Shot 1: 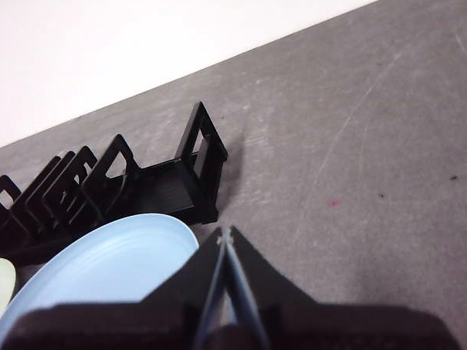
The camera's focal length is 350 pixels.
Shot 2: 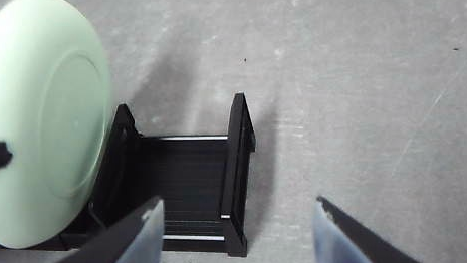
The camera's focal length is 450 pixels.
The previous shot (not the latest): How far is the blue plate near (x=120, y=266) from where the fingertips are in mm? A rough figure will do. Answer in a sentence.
Measured from the fingertips, the blue plate near (x=120, y=266) is 220 mm away.
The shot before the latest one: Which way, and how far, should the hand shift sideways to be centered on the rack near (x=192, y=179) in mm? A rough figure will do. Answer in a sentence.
Measured left/right from the fingertips, the rack near (x=192, y=179) sits 30 mm to the left.
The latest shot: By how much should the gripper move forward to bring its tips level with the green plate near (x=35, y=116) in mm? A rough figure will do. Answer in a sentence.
For the fingertips to be even with the green plate near (x=35, y=116), the arm must advance 156 mm.
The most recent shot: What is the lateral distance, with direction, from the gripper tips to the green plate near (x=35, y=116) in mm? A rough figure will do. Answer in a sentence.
Lining my fingers up with the green plate near (x=35, y=116) takes a sideways move of 129 mm to the left.
